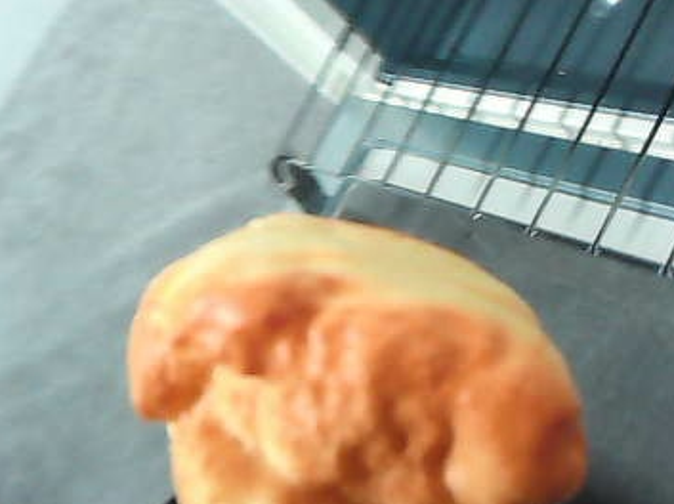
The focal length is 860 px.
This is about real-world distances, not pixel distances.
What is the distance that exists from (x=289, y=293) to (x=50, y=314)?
1.720 feet

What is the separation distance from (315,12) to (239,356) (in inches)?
11.88

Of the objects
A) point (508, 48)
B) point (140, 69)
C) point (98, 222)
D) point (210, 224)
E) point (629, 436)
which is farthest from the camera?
point (140, 69)

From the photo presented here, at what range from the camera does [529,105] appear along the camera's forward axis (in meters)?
0.332

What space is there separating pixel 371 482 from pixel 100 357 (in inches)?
18.16

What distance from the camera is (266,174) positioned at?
1.620 ft

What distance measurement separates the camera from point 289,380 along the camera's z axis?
0.266ft

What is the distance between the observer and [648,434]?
0.962 ft

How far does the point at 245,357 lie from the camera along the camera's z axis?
8.2cm

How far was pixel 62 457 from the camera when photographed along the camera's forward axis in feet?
1.622

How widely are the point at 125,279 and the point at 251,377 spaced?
0.471 meters

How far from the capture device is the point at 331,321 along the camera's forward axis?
0.083 metres

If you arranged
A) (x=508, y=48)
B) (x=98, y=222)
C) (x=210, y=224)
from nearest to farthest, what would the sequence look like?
(x=508, y=48) < (x=210, y=224) < (x=98, y=222)

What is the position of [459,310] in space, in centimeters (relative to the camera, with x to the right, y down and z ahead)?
(1.2, 0.6, 8.7)

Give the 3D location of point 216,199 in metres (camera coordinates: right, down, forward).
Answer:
(-0.072, -0.031, 0.512)

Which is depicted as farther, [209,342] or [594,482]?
[594,482]

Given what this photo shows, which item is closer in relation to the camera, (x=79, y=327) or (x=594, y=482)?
(x=594, y=482)

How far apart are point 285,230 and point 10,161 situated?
26.80 inches

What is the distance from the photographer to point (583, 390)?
0.315m

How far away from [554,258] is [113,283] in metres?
0.301

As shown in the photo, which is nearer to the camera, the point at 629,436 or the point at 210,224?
the point at 629,436

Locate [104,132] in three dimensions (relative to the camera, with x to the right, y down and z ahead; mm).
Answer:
(-173, -88, 640)

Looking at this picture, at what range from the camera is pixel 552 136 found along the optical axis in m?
0.339
